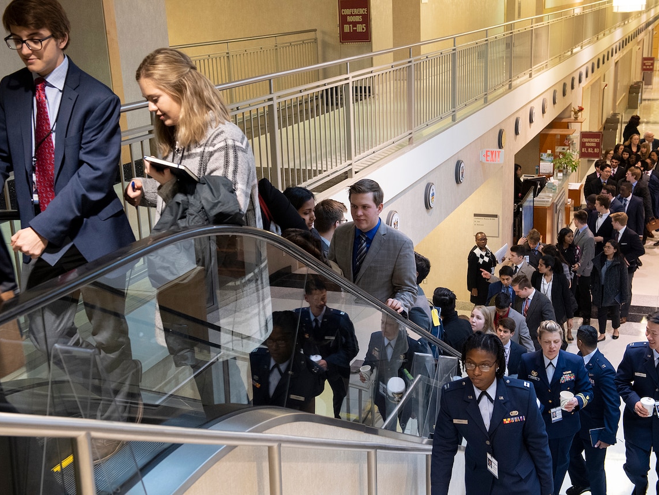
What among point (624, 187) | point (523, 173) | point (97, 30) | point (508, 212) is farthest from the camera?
point (523, 173)

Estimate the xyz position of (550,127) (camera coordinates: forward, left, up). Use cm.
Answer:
(2126, -722, 391)

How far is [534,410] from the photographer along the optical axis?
362cm

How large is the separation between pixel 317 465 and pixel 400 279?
163 centimetres

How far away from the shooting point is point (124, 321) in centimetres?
188

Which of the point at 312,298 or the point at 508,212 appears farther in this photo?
the point at 508,212

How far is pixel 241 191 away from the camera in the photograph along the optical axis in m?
2.60

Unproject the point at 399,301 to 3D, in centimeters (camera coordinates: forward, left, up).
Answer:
(403, -43, -33)

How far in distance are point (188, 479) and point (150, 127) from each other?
9.57 ft

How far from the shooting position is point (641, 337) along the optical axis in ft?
32.2

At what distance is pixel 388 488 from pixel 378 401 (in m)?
0.52

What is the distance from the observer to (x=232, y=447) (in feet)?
6.99

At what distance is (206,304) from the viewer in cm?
228

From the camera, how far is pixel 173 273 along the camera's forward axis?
6.88 ft

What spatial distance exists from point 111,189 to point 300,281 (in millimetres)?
869

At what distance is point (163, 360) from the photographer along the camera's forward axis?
6.63 feet

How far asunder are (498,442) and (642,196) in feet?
34.3

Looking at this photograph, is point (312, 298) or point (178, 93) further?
point (312, 298)

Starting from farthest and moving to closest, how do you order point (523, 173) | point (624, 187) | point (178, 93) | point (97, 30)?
point (523, 173) > point (624, 187) > point (97, 30) > point (178, 93)

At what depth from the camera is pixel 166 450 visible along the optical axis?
6.16 feet

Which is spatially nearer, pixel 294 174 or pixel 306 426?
pixel 306 426

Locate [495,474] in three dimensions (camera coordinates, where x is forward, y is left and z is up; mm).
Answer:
(3663, -933, -1271)

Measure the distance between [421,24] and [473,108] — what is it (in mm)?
2437
